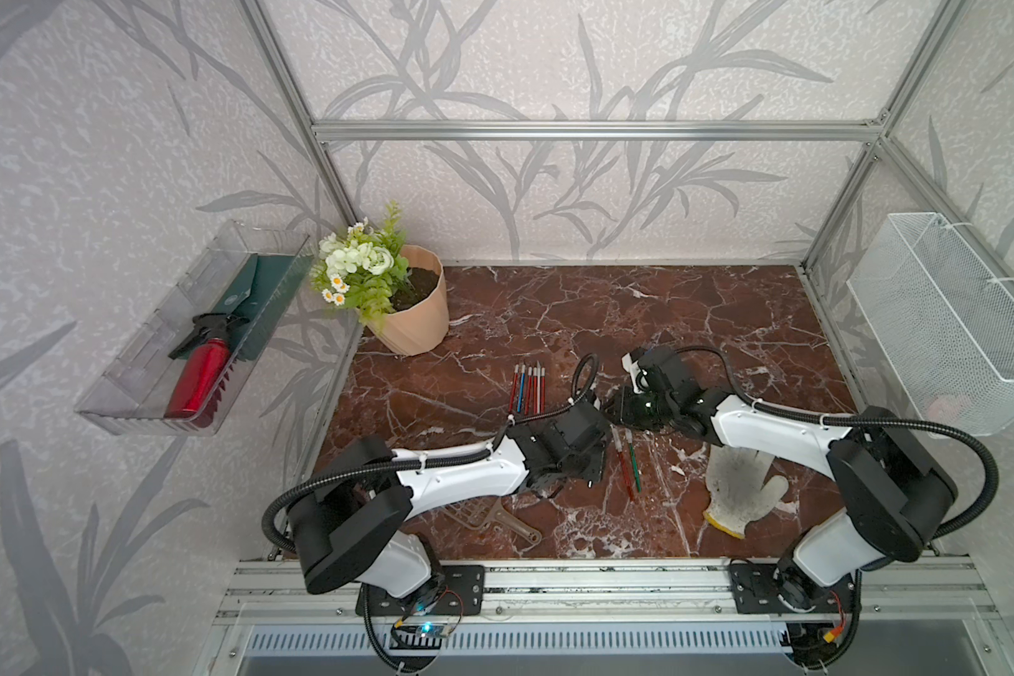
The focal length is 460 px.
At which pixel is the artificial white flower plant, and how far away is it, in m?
(361, 265), 0.806 m
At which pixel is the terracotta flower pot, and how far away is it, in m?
(419, 318), 0.909 m
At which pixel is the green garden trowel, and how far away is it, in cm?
(265, 287), 74.7 cm
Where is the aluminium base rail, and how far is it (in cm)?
(246, 592), 76.3 cm
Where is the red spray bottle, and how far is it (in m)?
(203, 354), 0.617 m
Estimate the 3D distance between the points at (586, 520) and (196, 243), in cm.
77.6
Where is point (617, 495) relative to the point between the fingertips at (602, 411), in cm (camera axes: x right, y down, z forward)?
2.7, 14.8, -3.0
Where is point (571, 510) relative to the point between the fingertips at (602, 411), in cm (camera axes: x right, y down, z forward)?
-6.0, 17.0, -4.6
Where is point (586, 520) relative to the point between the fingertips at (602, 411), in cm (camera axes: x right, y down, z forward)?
-3.3, 18.2, -5.8
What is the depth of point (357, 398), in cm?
98.3
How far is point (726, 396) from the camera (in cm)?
65.4
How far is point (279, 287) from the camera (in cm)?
69.2
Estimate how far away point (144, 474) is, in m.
0.616
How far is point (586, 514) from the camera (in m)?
0.832
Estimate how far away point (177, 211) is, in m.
0.665
